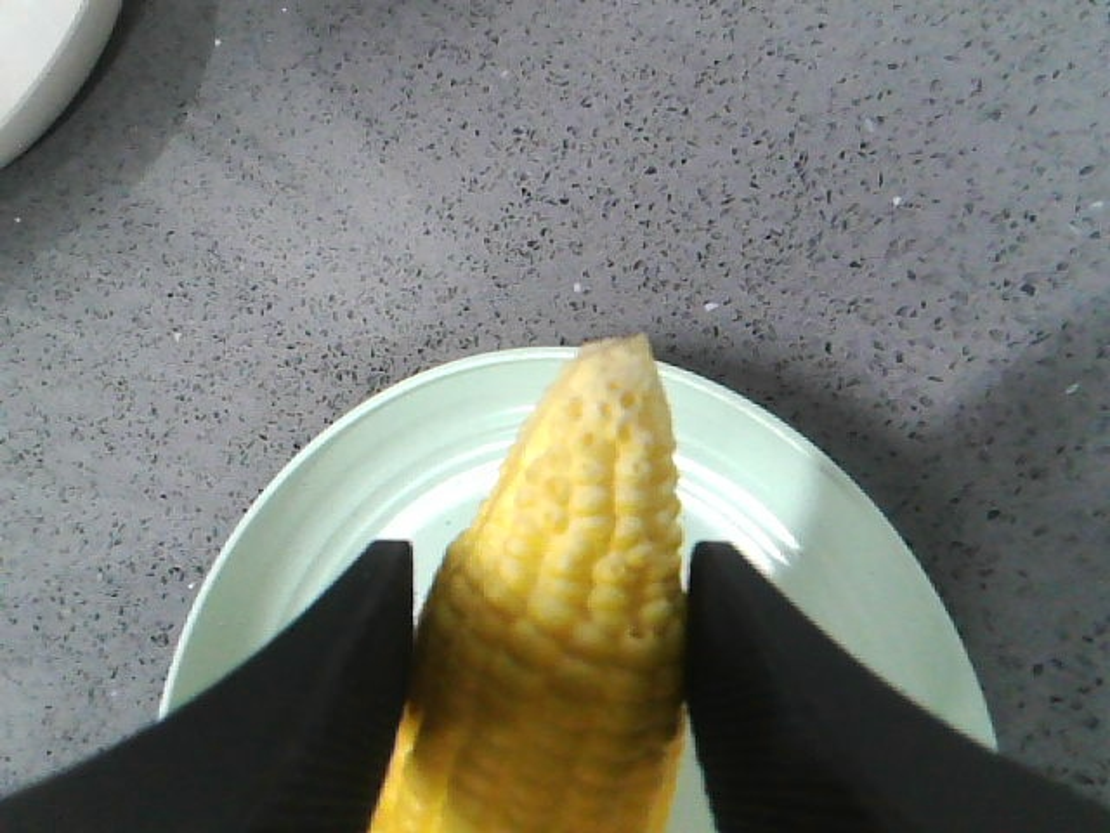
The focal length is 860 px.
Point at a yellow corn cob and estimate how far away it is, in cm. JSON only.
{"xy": [541, 724], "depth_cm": 10.9}
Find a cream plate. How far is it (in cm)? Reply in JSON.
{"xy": [406, 467], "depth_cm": 22.4}
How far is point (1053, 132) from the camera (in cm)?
21.2
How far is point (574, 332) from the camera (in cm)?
24.0
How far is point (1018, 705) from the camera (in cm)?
17.6
